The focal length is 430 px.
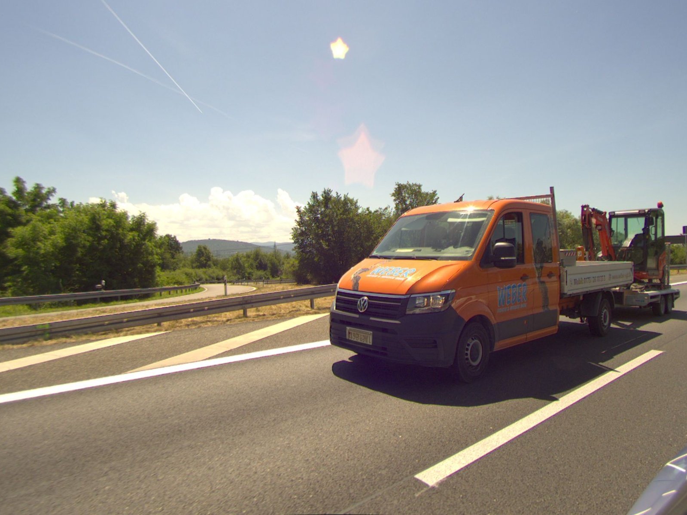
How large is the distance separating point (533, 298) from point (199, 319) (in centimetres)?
673

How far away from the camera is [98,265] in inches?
1005

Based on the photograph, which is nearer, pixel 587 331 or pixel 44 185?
pixel 587 331

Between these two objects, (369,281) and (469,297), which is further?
(369,281)

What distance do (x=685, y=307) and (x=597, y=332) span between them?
6.22 meters

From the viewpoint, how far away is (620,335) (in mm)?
7884

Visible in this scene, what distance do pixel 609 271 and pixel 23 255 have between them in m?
26.5

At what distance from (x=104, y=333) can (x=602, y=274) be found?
915 centimetres

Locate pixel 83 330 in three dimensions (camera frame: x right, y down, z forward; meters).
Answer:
(-4.78, 1.30, 7.80)

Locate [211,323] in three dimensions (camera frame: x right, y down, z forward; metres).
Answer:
(-2.80, 1.35, 9.02)

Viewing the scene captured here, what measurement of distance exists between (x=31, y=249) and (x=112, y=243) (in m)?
4.14

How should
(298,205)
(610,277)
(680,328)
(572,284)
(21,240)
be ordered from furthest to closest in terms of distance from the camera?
(298,205) > (21,240) > (680,328) > (610,277) > (572,284)

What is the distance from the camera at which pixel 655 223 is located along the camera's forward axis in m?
11.2

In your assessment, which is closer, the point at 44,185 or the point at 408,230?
the point at 408,230

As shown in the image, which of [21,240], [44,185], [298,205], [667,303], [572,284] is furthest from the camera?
[298,205]

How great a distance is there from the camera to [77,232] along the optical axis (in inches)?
995

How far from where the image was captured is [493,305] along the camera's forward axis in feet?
17.3

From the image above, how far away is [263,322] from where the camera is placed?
30.5ft

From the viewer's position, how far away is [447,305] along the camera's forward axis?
5136mm

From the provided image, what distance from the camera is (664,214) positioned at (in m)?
11.5

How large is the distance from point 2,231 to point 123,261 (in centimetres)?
860

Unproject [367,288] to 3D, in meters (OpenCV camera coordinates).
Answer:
(0.34, 0.42, 5.93)

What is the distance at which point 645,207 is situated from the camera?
37.5 feet
